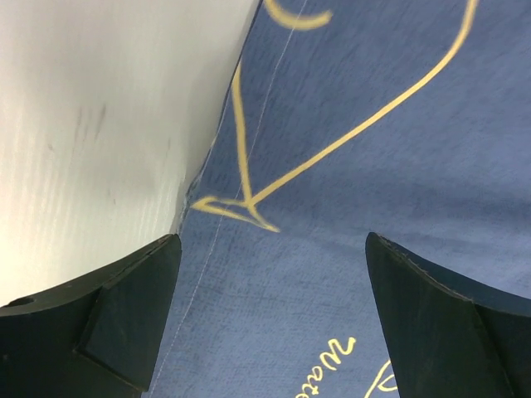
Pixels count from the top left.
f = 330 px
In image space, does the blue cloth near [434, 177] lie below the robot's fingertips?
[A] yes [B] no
B

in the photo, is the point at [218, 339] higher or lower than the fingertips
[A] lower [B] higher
A

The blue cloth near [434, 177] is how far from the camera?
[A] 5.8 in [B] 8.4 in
B

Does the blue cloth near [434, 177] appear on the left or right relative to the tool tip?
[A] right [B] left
A

